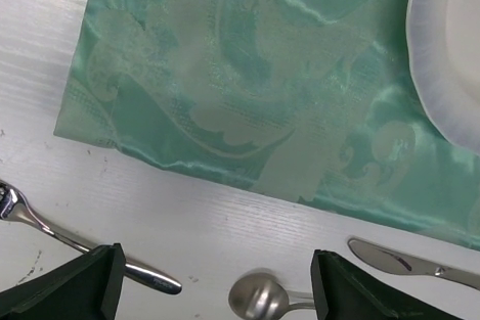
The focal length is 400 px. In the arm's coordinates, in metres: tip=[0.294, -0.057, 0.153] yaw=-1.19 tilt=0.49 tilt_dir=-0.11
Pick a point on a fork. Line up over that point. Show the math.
Fork: at (27, 214)
Spot straight below the gripper: (174, 152)
Error right in the picture ~ -0.100 m
Error up in the picture ~ -0.041 m
Picture right, in the arm's axes = (cos(yaw), sin(yaw)) = (cos(-1.19), sin(-1.19)) = (0.372, -0.928)
Picture up, in the arm's axes = (-sin(yaw), cos(yaw)) = (0.928, 0.372)
Move = error right * picture right + error up * picture up = -0.100 * (0.372, -0.928) + (-0.041) * (0.928, 0.372) = (-0.075, 0.078) m
Goal = tip + move = (0.294, -0.057) + (-0.075, 0.078) = (0.219, 0.021) m
Distance to move = sqrt((-0.075)**2 + 0.078**2) = 0.108 m
Lined up before moving (within 0.02 m)? 0.108 >= 0.02, so no
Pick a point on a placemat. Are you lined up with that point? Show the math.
Placemat: at (242, 96)
Spot straight below the gripper: (174, 152)
Error right in the picture ~ 0.046 m
Error up in the picture ~ 0.033 m
Picture right, in the arm's axes = (cos(yaw), sin(yaw)) = (cos(-1.19), sin(-1.19)) = (0.372, -0.928)
Picture up, in the arm's axes = (-sin(yaw), cos(yaw)) = (0.928, 0.372)
Move = error right * picture right + error up * picture up = 0.046 * (0.372, -0.928) + 0.033 * (0.928, 0.372) = (0.048, -0.030) m
Goal = tip + move = (0.294, -0.057) + (0.048, -0.030) = (0.342, -0.087) m
Distance to move = sqrt(0.048**2 + (-0.030)**2) = 0.057 m
Lined up (within 0.02 m)? 0.057 >= 0.02, so no
